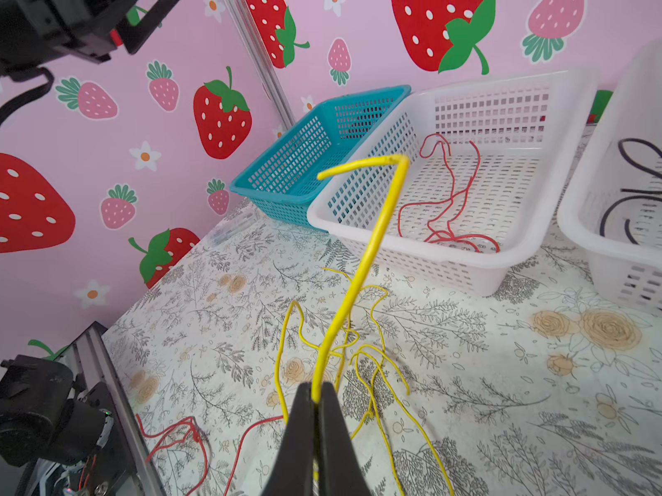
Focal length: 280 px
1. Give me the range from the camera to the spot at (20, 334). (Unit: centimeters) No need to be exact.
53 cm
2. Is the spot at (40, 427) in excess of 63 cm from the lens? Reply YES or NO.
NO
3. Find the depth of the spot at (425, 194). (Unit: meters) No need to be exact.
0.47 m
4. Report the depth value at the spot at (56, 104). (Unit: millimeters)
494 mm
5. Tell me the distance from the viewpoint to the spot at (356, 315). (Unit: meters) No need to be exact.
0.37 m
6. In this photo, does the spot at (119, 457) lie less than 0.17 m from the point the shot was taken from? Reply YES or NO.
NO
